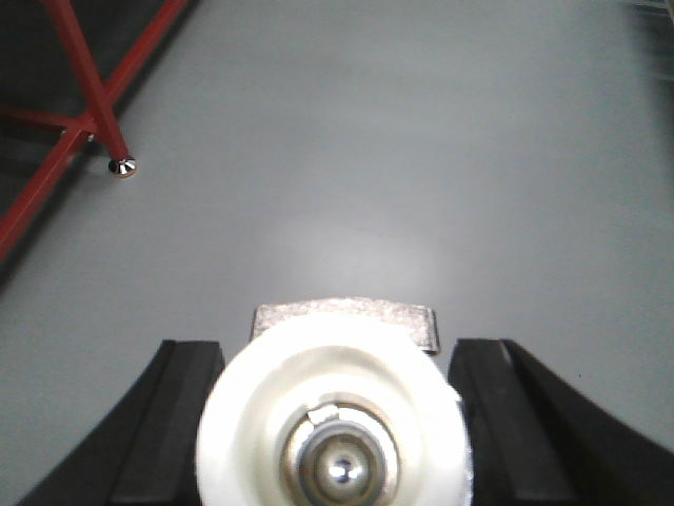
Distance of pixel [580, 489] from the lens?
0.09 m
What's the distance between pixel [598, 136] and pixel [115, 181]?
1.43 m
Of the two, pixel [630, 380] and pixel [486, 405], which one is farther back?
pixel [630, 380]
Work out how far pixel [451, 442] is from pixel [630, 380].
1.36 m
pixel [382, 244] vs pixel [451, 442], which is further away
pixel [382, 244]
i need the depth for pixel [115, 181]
1.54 m
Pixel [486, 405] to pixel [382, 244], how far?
1.37 m
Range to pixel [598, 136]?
1.56 m
